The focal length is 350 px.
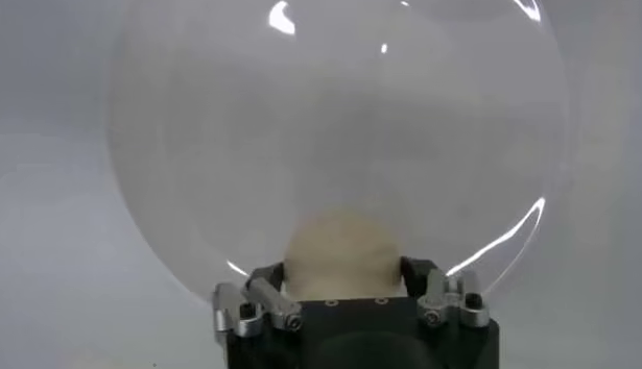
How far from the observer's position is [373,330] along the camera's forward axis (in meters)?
0.14

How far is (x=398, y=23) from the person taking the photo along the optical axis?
0.26 meters

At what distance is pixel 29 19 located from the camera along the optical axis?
0.782ft

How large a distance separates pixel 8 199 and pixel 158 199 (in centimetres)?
9.8

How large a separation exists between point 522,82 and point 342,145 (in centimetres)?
14.7

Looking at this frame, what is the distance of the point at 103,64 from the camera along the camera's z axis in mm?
242

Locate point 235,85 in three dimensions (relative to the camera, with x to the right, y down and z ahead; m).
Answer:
(-0.060, -0.069, 0.245)

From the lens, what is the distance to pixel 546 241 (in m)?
0.27

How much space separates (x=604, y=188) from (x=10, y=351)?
461 mm

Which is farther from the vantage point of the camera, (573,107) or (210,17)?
(573,107)

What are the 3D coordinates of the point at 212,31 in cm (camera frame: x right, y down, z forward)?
(-7.5, -10.6, 24.1)

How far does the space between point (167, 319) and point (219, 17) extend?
8.50 inches

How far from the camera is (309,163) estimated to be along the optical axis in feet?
0.83

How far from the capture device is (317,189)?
252mm

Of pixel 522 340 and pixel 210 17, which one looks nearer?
pixel 210 17

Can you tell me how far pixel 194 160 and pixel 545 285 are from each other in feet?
0.95

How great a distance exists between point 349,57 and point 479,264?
0.18 meters

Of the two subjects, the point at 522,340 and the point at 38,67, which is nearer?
the point at 38,67

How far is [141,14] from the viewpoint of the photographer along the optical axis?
0.24 metres

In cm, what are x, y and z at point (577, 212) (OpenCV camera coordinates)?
(21.1, 2.3, 27.5)

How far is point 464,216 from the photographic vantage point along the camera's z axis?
26.0 centimetres
